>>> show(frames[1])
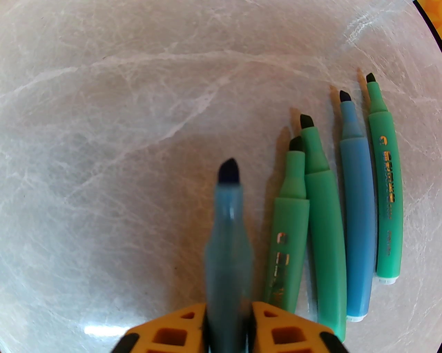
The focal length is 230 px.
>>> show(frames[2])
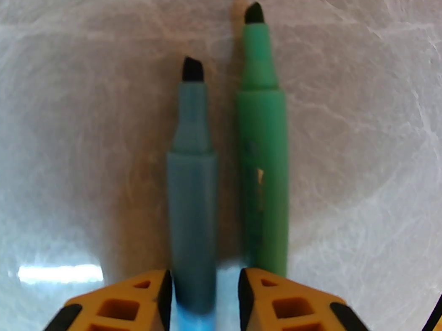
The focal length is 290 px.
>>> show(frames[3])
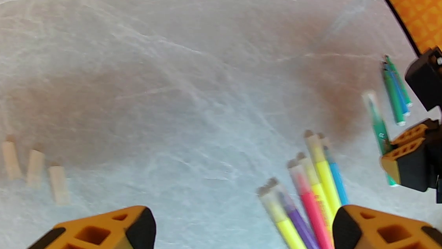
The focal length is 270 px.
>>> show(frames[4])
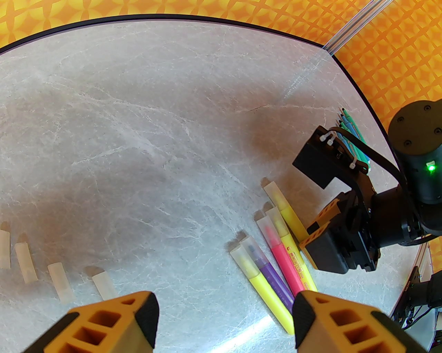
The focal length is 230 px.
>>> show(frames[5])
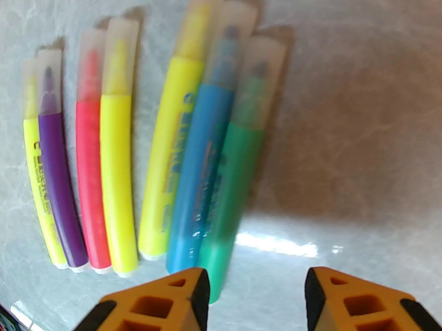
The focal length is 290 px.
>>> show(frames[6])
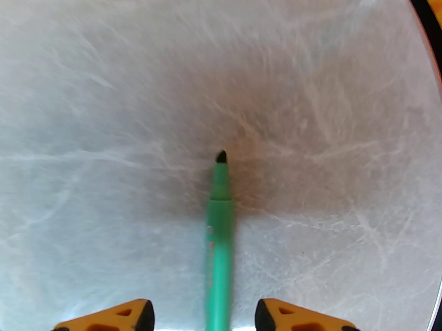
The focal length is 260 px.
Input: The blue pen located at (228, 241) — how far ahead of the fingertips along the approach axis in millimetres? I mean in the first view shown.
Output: 7 mm
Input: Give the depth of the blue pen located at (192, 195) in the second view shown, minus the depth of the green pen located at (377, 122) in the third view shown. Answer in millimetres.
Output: -190 mm
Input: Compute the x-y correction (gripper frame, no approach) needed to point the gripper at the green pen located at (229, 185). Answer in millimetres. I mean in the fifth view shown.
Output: 10 mm left, 13 mm up
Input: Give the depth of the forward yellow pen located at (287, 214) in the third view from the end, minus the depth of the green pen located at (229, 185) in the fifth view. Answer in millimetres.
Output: 153 mm
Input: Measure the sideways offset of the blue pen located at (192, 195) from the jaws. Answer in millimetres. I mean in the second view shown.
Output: 4 mm left
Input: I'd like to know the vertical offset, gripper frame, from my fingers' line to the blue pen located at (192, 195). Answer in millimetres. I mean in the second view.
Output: 35 mm up
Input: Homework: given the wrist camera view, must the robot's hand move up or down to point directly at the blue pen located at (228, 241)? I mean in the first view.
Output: Up
